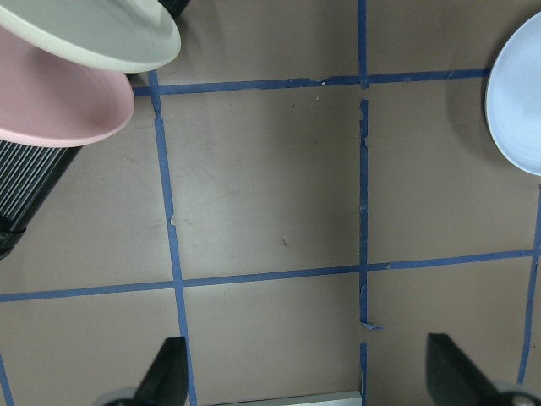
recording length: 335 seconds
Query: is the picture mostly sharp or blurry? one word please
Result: sharp
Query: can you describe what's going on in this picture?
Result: it's a view of a beige surface marked into a grid with blue tape. pink and off-white dishes sit at the upper left by a black ridged object, and a pale round dish is partly in view on the right. dark gripper fingers poke in at the bottom.
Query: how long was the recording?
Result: the recording was 335 seconds long.
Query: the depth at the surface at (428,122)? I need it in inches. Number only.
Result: 18.7
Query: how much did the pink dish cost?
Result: i can't tell what it cost from a photo.
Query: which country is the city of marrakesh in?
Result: marrakesh is in morocco.
